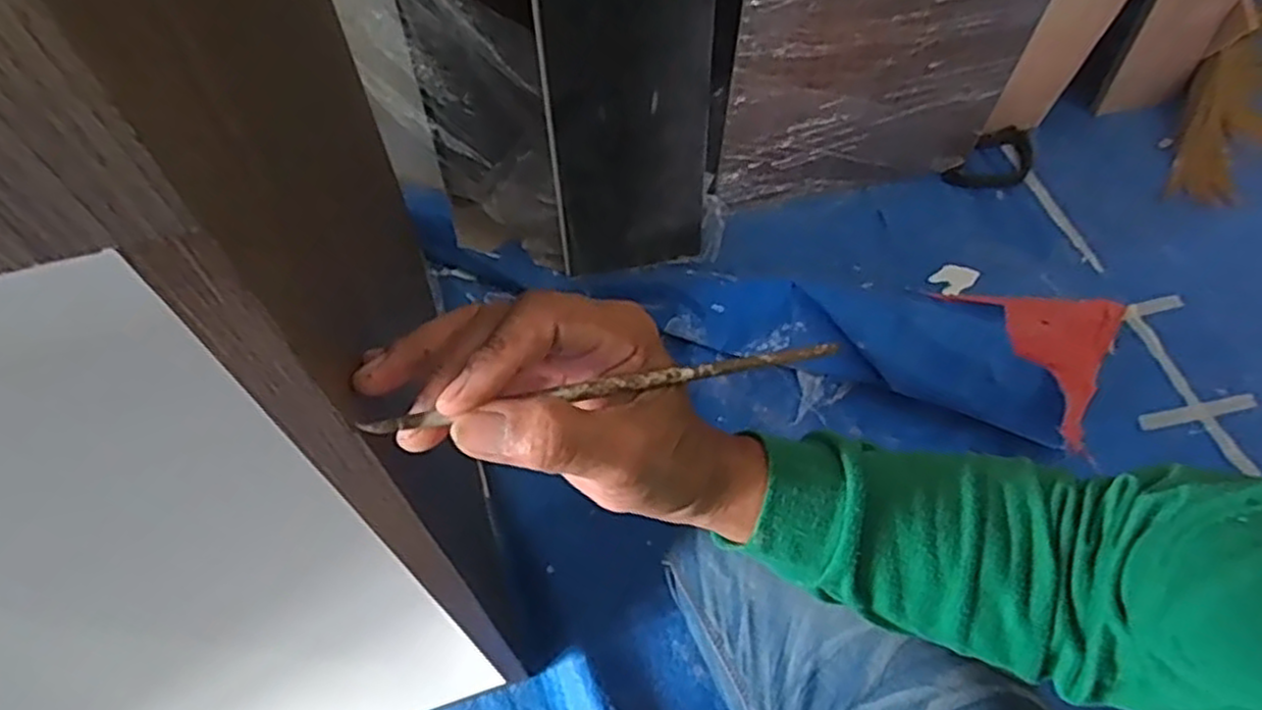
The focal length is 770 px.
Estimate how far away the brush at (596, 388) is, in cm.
29.6
